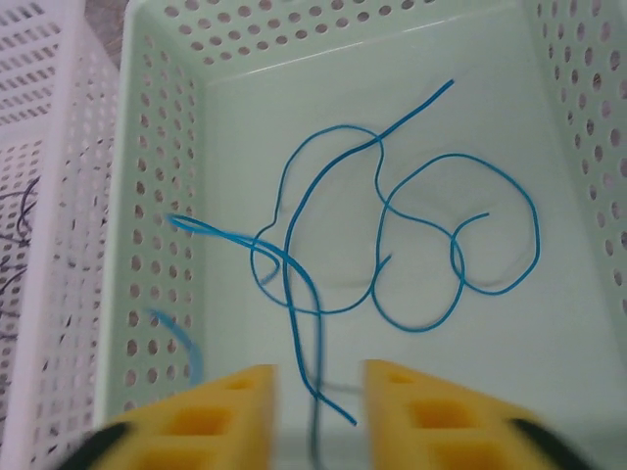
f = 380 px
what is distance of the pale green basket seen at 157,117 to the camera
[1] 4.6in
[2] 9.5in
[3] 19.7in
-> [2] 9.5in
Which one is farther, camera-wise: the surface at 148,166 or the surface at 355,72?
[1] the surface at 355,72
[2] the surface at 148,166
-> [1] the surface at 355,72
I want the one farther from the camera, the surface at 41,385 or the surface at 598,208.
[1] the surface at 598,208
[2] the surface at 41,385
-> [1] the surface at 598,208
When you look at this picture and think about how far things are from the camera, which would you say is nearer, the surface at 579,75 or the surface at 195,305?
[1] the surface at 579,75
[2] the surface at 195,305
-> [1] the surface at 579,75
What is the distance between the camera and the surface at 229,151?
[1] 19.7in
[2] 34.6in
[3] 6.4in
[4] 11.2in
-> [4] 11.2in
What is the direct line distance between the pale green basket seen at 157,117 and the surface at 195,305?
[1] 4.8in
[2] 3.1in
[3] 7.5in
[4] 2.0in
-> [1] 4.8in
